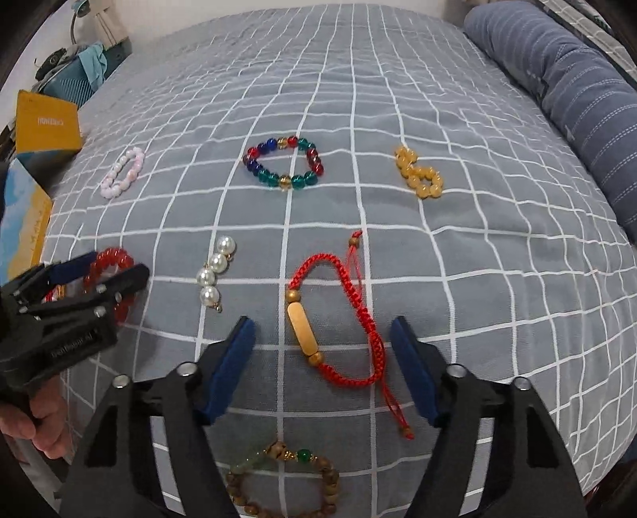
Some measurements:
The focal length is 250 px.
i need the depth for point x=196, y=330
A: 529 millimeters
B: 259 millimeters
C: 127 millimeters
C: 127 millimeters
What's the distance to point x=194, y=252 from the camera position?
A: 252 millimeters
B: 51 millimeters
C: 87 millimeters
D: 148 millimeters
D: 148 millimeters
How far away does point x=505, y=212 sit from the point where this was shot?
A: 34 millimeters
B: 73 millimeters
C: 160 millimeters
C: 160 millimeters
please estimate depth for point x=488, y=214
A: 974 millimeters
B: 533 millimeters
C: 160 millimeters
D: 292 millimeters
C: 160 millimeters
Looking at this photo, what's the depth of point x=319, y=459?
A: 27 millimeters
B: 92 millimeters
C: 172 millimeters
D: 50 millimeters
B: 92 millimeters
At what distance from the camera does point x=462, y=275 appear?
A: 140 millimeters
B: 234 millimeters
C: 50 millimeters
D: 84 millimeters
A: 140 millimeters
